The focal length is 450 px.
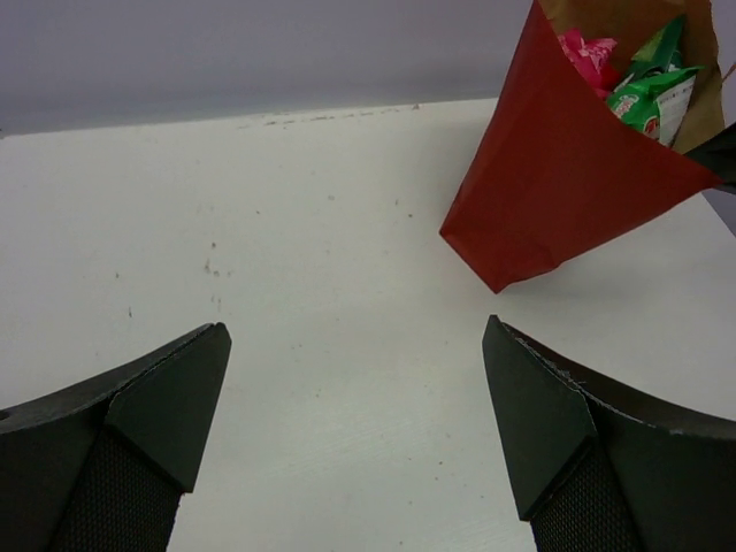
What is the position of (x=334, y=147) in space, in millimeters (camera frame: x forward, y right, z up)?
(639, -59, 188)

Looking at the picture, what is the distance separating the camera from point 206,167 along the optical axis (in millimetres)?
580

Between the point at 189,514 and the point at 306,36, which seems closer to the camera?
the point at 189,514

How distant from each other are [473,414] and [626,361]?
0.231 meters

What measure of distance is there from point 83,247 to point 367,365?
1.126ft

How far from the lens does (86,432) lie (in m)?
0.081

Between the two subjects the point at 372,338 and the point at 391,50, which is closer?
the point at 372,338

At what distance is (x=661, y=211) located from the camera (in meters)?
0.425

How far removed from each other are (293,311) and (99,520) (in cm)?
42.9

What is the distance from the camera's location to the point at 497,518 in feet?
1.481

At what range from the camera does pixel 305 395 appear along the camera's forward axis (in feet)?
1.543

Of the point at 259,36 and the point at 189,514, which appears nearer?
the point at 189,514

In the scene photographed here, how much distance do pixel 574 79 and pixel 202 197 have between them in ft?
1.417

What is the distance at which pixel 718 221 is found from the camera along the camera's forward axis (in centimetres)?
73.8

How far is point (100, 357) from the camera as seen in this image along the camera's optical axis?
1.465ft

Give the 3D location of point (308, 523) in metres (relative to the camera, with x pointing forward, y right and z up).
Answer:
(0.416, -0.062, -0.228)

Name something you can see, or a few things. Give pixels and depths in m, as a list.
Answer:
- bag [552,196]: 0.464 m

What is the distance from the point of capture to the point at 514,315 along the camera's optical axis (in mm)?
572
